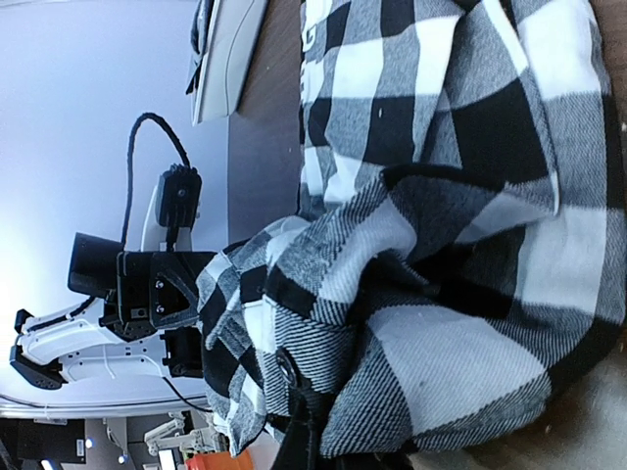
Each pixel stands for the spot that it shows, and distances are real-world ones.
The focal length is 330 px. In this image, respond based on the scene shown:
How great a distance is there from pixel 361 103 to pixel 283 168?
0.193m

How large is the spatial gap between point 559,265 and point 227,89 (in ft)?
1.752

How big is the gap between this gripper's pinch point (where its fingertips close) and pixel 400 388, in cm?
3.1

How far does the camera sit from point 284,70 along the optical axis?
1.151ft

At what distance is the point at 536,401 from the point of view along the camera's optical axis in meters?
0.073

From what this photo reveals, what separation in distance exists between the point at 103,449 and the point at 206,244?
18.298 ft

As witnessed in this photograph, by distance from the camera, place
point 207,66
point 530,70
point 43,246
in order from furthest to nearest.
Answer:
point 43,246
point 207,66
point 530,70

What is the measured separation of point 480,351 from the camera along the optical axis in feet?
0.265

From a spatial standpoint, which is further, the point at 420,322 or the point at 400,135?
the point at 400,135

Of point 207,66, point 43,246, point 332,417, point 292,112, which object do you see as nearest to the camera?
point 332,417

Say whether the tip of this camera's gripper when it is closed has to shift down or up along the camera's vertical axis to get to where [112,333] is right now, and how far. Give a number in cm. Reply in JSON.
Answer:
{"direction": "down", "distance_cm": 7.5}

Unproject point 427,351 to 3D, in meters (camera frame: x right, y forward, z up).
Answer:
(0.029, 0.082, -0.031)

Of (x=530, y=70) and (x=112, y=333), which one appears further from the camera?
(x=112, y=333)

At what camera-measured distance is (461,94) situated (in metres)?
0.126

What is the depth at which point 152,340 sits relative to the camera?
1.586 ft

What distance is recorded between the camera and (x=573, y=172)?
3.35 inches

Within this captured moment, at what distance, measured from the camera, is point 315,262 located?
0.087 metres

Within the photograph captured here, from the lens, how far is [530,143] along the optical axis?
3.92 inches

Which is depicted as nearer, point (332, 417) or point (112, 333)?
point (332, 417)

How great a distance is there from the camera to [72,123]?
1.838 ft

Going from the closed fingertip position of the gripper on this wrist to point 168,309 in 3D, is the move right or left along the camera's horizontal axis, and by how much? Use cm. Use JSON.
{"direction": "left", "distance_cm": 13.0}

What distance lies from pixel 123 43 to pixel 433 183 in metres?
0.804

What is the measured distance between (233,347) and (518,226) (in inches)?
5.68

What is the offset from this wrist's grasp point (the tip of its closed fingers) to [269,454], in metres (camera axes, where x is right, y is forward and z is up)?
(-0.091, 0.425, -0.356)

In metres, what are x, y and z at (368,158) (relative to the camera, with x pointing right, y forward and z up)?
(0.027, 0.173, 0.040)

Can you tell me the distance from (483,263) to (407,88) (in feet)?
0.284

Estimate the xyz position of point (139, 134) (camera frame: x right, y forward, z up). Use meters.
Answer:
(-0.393, 0.638, 0.217)
